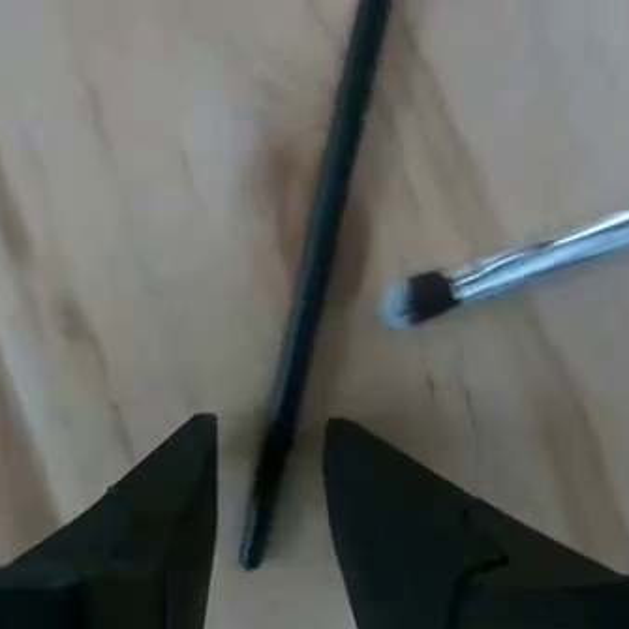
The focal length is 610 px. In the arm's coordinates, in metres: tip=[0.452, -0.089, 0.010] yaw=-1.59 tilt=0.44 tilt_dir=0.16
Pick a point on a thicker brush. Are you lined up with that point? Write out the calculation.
Thicker brush: at (564, 245)
Spot straight below the gripper: (284, 450)
Offset right in the image ≈ 0.050 m
Offset up in the image ≈ 0.036 m
Image right, in the arm's axes = (cos(yaw), sin(yaw)) = (cos(-1.59), sin(-1.59)) = (-0.019, -1.000)
Image up, in the arm's axes = (-sin(yaw), cos(yaw)) = (1.000, -0.019)
Move = offset right × image right + offset up × image up = 0.050 × (-0.019, -1.000) + 0.036 × (1.000, -0.019) = (0.035, -0.051) m
New position = tip + move = (0.452, -0.089) + (0.035, -0.051) = (0.487, -0.140) m
Length of the move = √(0.035² + (-0.051)²) = 0.062 m
Lined up (within 0.02 m)? 0.062 ≥ 0.02, so no
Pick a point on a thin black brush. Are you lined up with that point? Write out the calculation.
Thin black brush: at (318, 263)
Spot straight below the gripper: (284, 450)
Offset right in the image ≈ 0.007 m
Offset up in the image ≈ 0.033 m
Image right, in the arm's axes = (cos(yaw), sin(yaw)) = (cos(-1.59), sin(-1.59)) = (-0.019, -1.000)
Image up, in the arm's axes = (-sin(yaw), cos(yaw)) = (1.000, -0.019)
Move = offset right × image right + offset up × image up = 0.007 × (-0.019, -1.000) + 0.033 × (1.000, -0.019) = (0.033, -0.008) m
New position = tip + move = (0.452, -0.089) + (0.033, -0.008) = (0.485, -0.097) m
Length of the move = √(0.033² + (-0.008)²) = 0.034 m
Lined up (within 0.02 m)? 0.034 ≥ 0.02, so no
